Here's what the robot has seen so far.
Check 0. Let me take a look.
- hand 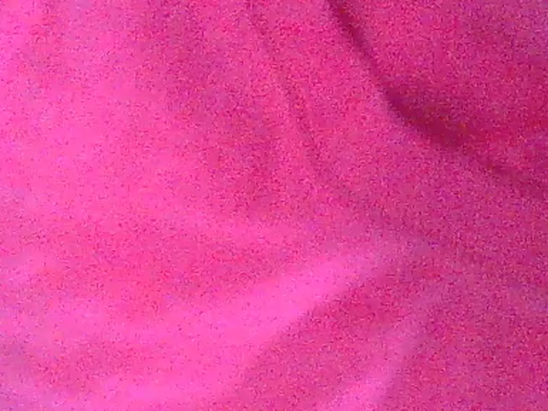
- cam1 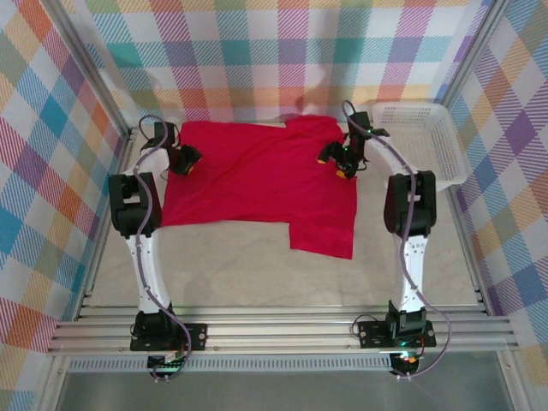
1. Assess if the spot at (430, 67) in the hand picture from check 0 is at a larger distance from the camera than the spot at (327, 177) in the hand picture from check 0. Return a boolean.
False
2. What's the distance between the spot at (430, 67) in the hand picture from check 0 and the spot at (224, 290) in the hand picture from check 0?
~3.5 inches
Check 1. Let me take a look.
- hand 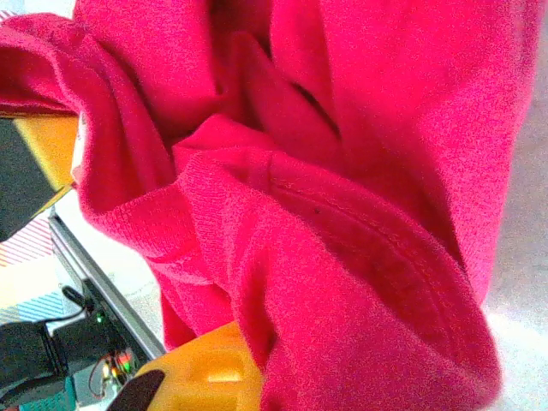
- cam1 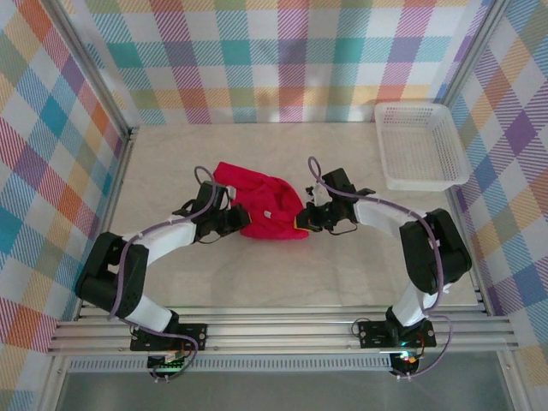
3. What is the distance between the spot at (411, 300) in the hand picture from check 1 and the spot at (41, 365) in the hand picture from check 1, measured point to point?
~17.5 inches
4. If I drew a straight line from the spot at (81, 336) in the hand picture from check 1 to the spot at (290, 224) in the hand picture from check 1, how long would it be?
~17.9 inches
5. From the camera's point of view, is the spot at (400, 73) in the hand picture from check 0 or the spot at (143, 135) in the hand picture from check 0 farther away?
The spot at (143, 135) in the hand picture from check 0
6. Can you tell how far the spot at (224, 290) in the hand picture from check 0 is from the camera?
~6.8 inches
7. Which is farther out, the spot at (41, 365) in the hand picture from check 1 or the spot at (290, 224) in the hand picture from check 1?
The spot at (41, 365) in the hand picture from check 1
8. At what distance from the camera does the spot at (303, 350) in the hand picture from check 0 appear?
~6.3 inches
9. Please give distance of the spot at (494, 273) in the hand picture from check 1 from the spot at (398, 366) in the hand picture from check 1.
~3.0 inches
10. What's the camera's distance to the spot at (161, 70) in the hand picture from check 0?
~6.6 inches
